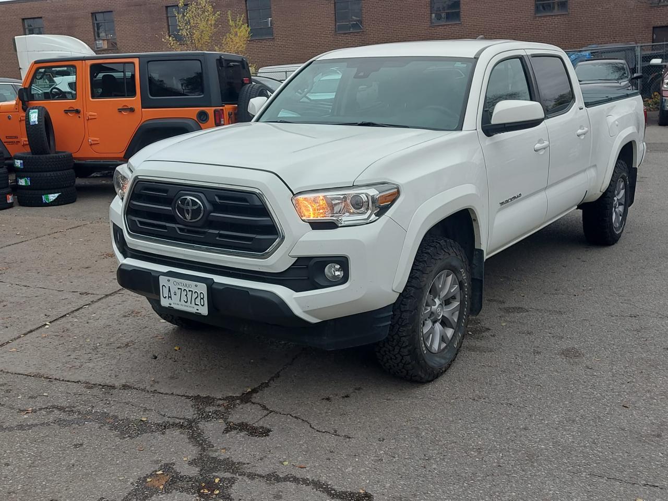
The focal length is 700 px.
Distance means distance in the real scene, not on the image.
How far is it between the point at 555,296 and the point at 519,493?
9.14 feet

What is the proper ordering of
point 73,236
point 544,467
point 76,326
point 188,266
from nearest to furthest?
point 544,467 → point 188,266 → point 76,326 → point 73,236

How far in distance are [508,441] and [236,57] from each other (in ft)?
26.8

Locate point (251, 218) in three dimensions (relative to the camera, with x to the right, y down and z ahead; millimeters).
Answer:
(-398, -155, 3387)

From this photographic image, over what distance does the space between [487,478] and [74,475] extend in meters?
1.81

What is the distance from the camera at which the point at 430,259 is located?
3725mm

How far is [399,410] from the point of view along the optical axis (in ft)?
12.0

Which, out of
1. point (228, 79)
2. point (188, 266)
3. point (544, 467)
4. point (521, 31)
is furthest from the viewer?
point (521, 31)

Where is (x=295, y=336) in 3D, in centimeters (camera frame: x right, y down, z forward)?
(-19, 43, 349)

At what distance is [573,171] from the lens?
18.1ft

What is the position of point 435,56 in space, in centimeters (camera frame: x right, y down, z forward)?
(69, -131, 474)

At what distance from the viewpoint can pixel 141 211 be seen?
3.82m

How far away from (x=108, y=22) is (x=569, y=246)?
3312cm

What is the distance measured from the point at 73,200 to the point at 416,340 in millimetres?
7749

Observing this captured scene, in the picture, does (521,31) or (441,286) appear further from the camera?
(521,31)

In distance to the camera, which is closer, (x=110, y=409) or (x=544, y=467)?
(x=544, y=467)

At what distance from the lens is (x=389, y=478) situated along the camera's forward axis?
3035mm

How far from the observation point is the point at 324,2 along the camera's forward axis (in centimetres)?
3109

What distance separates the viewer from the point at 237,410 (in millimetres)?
3668

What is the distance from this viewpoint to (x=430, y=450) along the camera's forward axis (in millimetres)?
3258

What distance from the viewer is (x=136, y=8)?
3406 centimetres

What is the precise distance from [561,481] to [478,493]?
0.37 metres

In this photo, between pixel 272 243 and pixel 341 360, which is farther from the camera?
pixel 341 360
